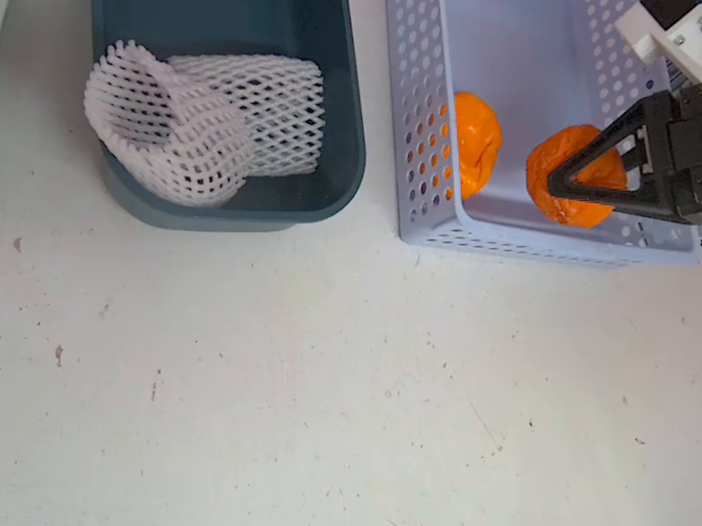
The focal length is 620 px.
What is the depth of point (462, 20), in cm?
55.6
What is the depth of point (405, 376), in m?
0.445
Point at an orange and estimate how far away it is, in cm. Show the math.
Position in the image: (478, 126)
Endpoints: (477, 96), (481, 188)
Size in pixels = √((481 − 477)² + (188 − 96)²) = 92 px
Physical size ≈ 6.5 cm
Distance from the camera = focal length × physical size ÷ size in pixels = 620 × 6.5 ÷ 92 = 43.8 cm
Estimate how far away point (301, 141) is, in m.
0.409
